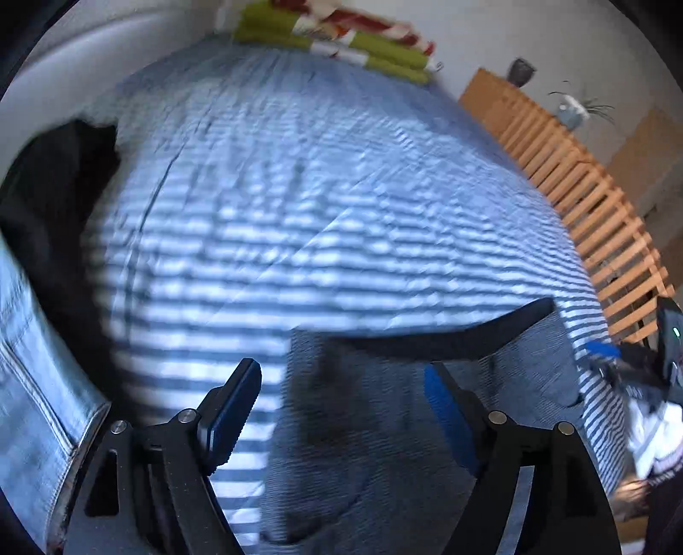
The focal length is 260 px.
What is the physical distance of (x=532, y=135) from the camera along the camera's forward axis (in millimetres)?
753

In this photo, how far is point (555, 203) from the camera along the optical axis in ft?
2.25

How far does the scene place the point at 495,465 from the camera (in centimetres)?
5.0

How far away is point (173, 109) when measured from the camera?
37.3 centimetres

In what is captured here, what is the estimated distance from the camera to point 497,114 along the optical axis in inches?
36.03

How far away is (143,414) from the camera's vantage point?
5.27 inches

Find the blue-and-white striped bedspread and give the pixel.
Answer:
[298, 192]

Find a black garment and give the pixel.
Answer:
(56, 192)

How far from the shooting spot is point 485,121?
0.99m

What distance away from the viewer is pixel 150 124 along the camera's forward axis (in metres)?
0.33

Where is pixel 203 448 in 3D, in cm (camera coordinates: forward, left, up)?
(6.0, 4.1, -4.7)

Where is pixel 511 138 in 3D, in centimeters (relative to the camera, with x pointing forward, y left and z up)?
(86.2, -76.8, 68.6)
